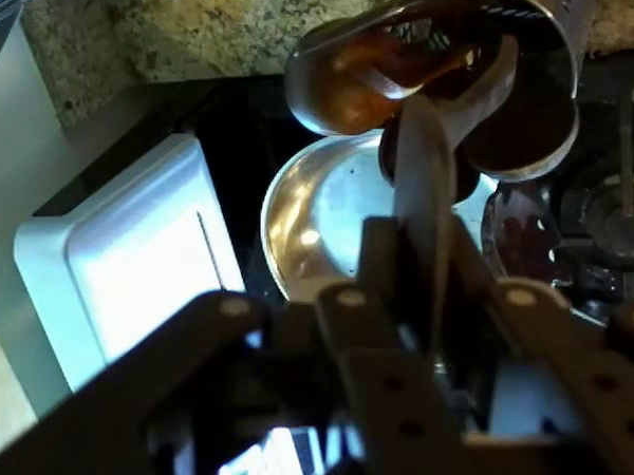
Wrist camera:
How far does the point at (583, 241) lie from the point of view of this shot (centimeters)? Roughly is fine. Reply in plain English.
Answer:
The camera sees the point at (583, 241) at a depth of 71 centimeters.
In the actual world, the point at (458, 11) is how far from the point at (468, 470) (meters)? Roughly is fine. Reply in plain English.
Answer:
The Euclidean distance from the point at (458, 11) to the point at (468, 470) measures 0.40 meters.
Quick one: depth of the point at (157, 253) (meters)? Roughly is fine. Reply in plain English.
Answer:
The camera sees the point at (157, 253) at a depth of 0.64 meters.
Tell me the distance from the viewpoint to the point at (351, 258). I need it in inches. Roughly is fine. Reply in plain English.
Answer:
From the viewpoint of this photo, the point at (351, 258) is 30 inches away.
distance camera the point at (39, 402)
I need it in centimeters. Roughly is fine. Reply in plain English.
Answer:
Along the camera's viewing axis, the point at (39, 402) is 69 centimeters out.
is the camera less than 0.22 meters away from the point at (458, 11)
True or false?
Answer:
False
